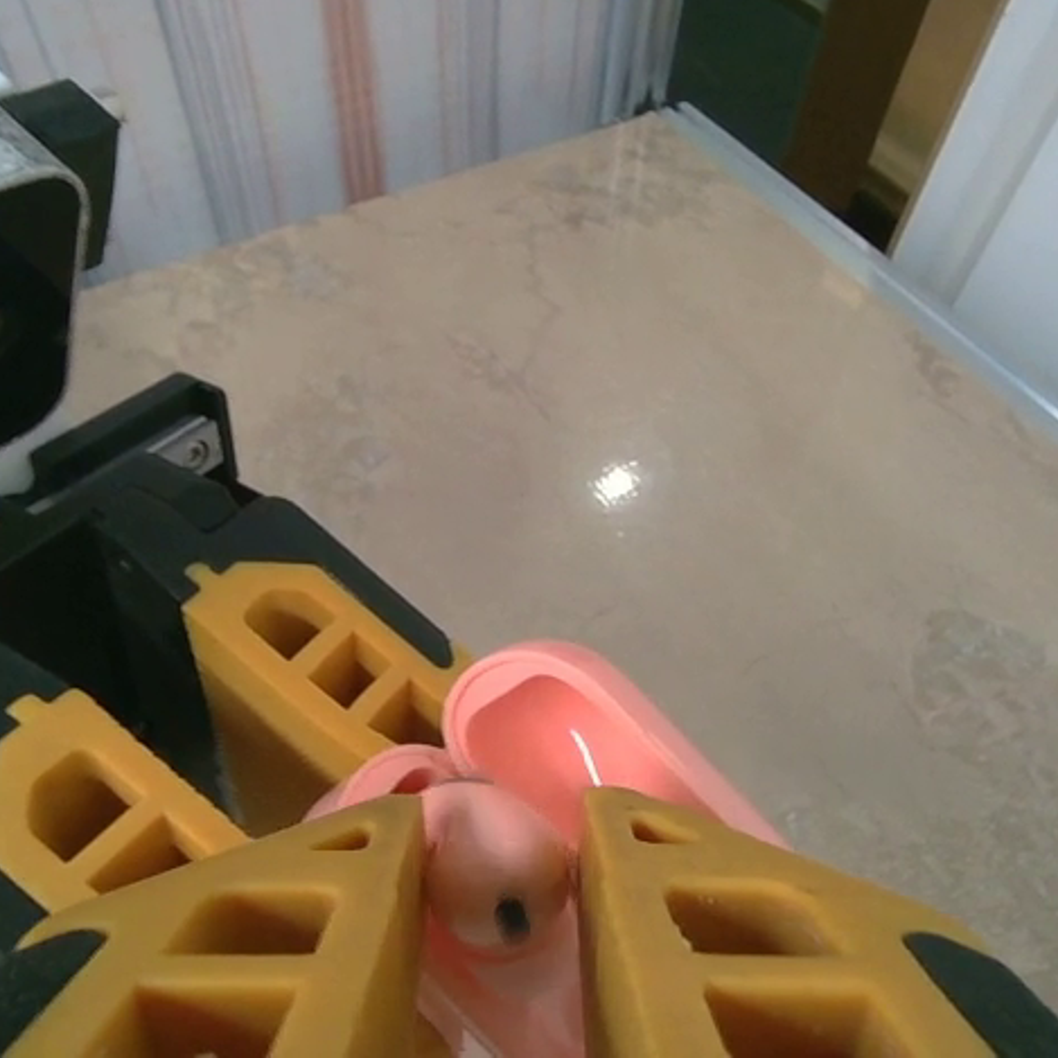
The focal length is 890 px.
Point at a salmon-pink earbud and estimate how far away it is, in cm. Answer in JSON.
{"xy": [499, 871], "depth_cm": 8.4}
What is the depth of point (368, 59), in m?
0.635
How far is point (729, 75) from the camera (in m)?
2.338
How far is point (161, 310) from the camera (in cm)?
56.8
